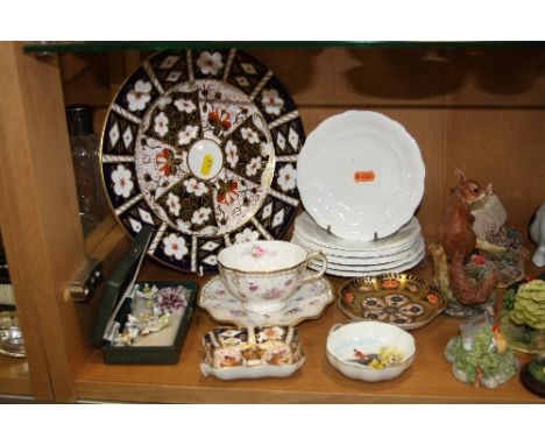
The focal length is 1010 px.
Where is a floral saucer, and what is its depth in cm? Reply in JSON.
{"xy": [285, 317], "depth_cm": 109.8}
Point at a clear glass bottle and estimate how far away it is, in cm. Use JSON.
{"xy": [86, 166], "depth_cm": 119.8}
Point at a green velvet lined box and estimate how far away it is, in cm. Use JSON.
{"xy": [127, 302], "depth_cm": 110.1}
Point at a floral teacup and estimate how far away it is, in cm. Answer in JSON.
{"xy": [266, 273], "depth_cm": 107.7}
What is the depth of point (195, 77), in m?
1.182
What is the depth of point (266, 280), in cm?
107.7
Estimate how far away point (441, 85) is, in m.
1.220
